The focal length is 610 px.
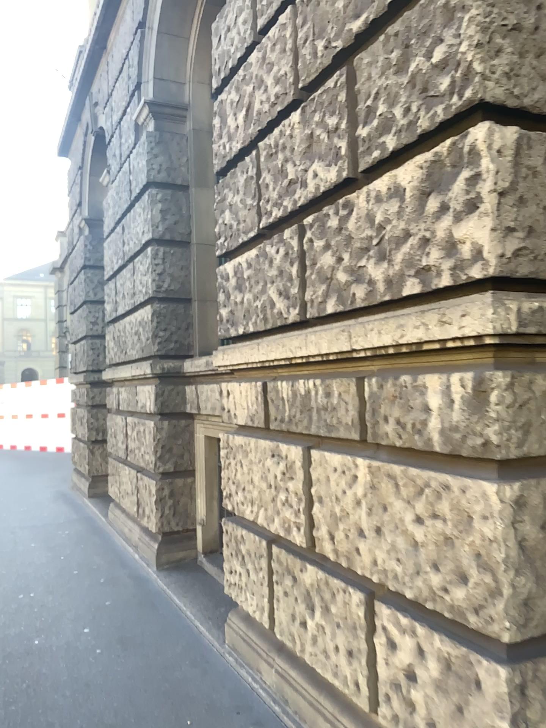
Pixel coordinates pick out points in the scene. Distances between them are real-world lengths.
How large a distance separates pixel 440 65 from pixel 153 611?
3.79 meters

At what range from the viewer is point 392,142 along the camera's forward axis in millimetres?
2115

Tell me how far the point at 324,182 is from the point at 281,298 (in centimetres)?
61

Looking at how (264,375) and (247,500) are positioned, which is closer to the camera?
(264,375)

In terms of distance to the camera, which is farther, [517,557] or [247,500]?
[247,500]

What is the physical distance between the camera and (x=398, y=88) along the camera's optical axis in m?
2.08

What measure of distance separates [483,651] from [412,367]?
0.89 m

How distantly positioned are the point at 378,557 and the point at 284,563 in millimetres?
856

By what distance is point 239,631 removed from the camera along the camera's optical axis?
3.54m

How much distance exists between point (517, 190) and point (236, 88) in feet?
7.20

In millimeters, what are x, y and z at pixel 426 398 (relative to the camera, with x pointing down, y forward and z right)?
(136, 1970, 501)

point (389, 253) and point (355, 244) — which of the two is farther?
point (355, 244)

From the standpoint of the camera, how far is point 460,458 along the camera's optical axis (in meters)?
1.90

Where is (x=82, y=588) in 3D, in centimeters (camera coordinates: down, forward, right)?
(182, 476, -148)

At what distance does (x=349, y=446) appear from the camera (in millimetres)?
2422

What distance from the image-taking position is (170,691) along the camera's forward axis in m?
3.14

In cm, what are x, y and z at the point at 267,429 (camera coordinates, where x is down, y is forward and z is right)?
(38, 315, -2)

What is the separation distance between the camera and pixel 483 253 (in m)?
1.77

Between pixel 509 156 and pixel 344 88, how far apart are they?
0.90m

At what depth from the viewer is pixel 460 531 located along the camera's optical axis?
5.95 feet

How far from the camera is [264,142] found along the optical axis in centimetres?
311

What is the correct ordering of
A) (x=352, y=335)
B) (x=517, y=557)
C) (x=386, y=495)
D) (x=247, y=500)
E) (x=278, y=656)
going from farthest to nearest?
(x=247, y=500), (x=278, y=656), (x=352, y=335), (x=386, y=495), (x=517, y=557)

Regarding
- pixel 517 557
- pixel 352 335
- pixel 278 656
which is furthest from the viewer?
pixel 278 656
